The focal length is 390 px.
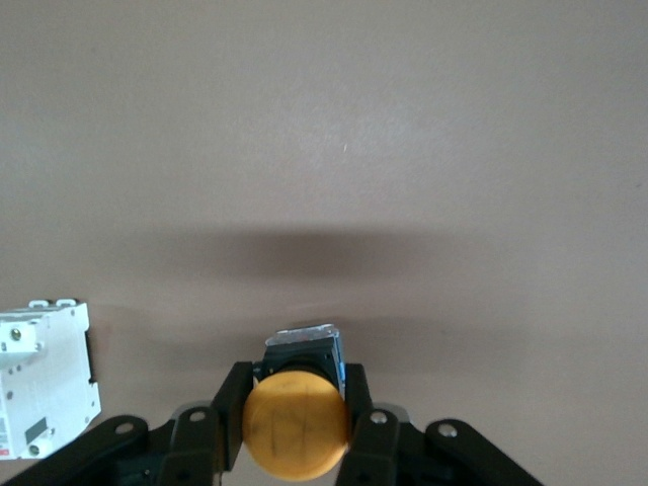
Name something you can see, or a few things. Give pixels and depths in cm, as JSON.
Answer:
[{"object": "yellow-orange capped push-button", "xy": [296, 423], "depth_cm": 13.4}]

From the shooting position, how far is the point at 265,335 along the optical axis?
0.243 meters

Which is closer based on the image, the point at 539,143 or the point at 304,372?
the point at 304,372

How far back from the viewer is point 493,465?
95mm

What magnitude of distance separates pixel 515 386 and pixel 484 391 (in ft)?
0.064

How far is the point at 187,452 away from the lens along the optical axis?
0.319 feet

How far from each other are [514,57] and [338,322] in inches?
7.18

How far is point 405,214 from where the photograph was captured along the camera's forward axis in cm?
23.0

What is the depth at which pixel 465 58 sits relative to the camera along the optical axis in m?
0.217

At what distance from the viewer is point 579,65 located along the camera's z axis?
21.6 cm

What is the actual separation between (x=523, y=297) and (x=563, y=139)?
0.094 meters

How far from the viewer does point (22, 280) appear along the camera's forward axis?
243mm

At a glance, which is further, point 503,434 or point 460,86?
point 503,434

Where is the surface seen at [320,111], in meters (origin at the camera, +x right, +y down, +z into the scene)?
(-0.004, -0.076, 0.224)

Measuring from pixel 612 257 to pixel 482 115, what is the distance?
115 mm

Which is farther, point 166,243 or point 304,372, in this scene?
point 166,243

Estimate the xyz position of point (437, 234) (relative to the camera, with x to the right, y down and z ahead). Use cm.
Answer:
(6.6, -0.6, 23.1)

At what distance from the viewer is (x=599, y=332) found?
236 mm
